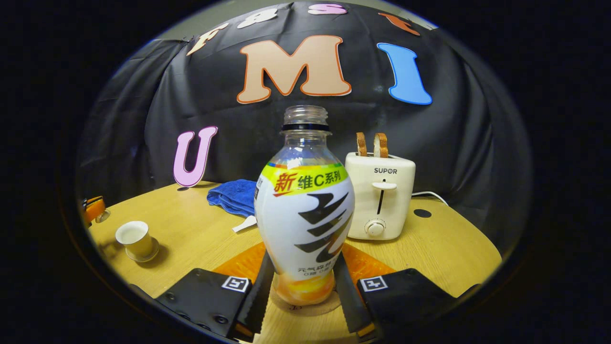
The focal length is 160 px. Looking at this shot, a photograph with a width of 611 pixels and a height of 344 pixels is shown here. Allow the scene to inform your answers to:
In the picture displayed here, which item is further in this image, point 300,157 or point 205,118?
point 205,118

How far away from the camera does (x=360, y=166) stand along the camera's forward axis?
25.6cm

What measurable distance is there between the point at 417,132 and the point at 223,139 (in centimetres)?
72.6

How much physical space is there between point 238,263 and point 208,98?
64.1cm

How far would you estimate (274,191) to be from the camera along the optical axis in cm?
7.6

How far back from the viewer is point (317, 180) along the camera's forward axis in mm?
75

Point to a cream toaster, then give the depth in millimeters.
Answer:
[380,201], 245 millimeters

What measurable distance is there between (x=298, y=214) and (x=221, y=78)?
64.9cm

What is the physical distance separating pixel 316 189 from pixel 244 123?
0.509 m

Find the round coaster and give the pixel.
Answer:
(305, 308)

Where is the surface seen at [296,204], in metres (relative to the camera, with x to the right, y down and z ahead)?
(-0.005, 0.015, 0.072)

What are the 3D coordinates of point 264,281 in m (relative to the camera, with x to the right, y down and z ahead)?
(-0.028, 0.080, 0.078)

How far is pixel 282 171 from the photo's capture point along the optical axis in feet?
0.258

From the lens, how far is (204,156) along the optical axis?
0.520 meters

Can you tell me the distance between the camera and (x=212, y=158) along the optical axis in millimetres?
531

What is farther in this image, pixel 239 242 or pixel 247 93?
pixel 247 93

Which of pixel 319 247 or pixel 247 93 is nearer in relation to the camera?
pixel 319 247

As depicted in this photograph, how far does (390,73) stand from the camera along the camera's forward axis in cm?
38.5

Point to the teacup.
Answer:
(134,237)

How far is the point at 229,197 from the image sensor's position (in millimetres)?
382

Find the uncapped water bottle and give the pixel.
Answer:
(305, 205)
